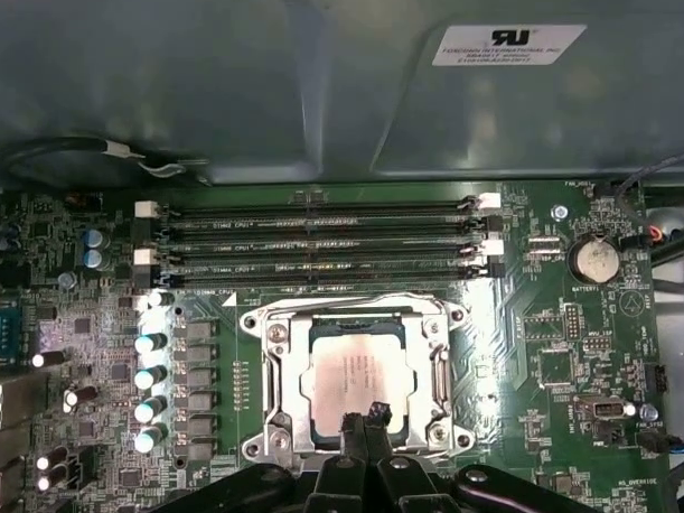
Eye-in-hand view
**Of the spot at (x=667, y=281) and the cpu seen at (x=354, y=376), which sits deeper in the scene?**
The spot at (x=667, y=281).

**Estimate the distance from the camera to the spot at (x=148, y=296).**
19.4cm.

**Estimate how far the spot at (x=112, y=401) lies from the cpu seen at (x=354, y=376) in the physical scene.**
10.9cm.

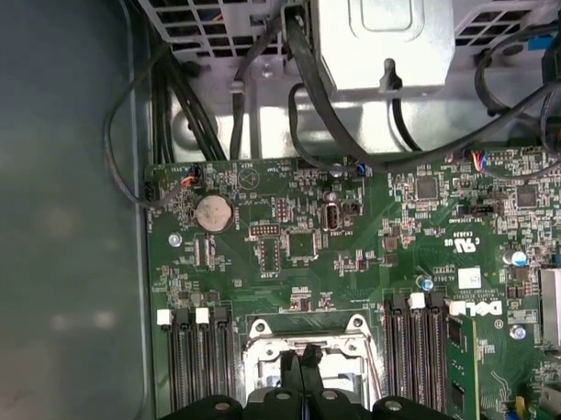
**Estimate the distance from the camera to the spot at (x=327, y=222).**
20.0cm.

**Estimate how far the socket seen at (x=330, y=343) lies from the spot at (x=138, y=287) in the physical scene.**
11.3cm.

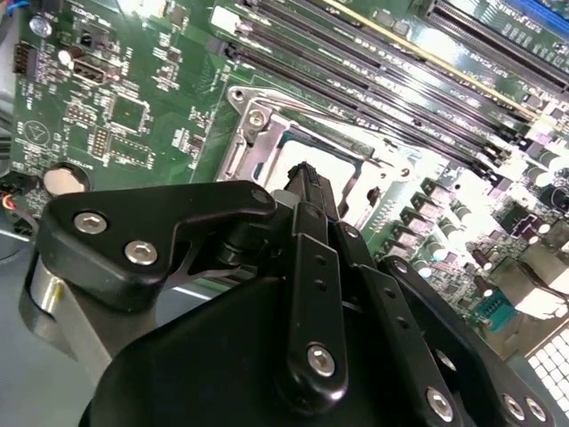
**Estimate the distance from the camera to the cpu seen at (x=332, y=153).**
17.6cm.

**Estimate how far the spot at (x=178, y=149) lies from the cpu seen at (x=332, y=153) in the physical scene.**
7.8cm.

